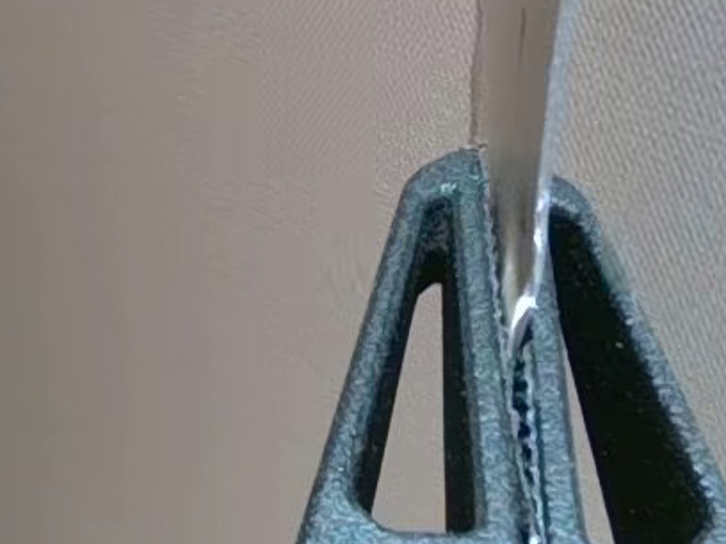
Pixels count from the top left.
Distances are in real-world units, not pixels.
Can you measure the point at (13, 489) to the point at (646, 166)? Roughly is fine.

33 centimeters

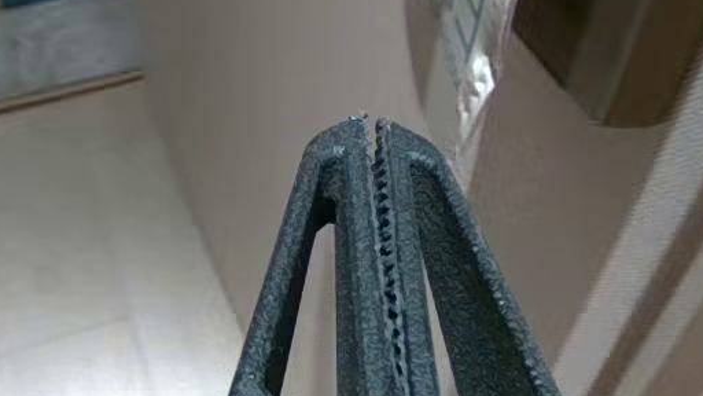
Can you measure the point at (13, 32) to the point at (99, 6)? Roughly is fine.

15 centimeters

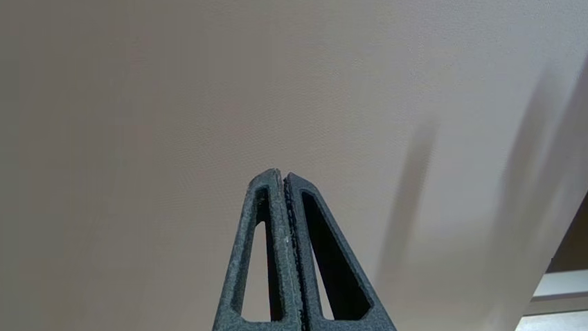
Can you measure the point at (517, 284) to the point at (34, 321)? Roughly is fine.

67 centimeters

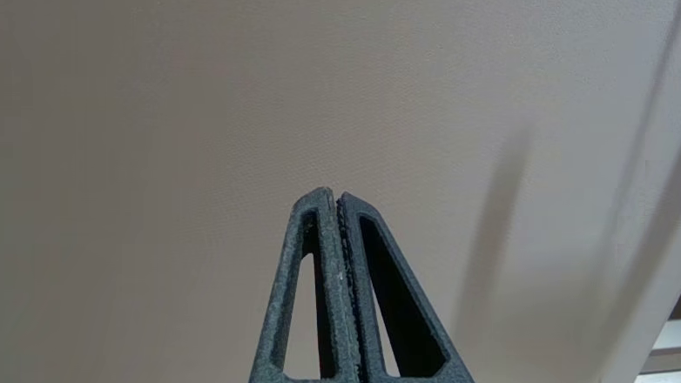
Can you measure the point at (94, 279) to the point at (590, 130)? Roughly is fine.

45 centimeters

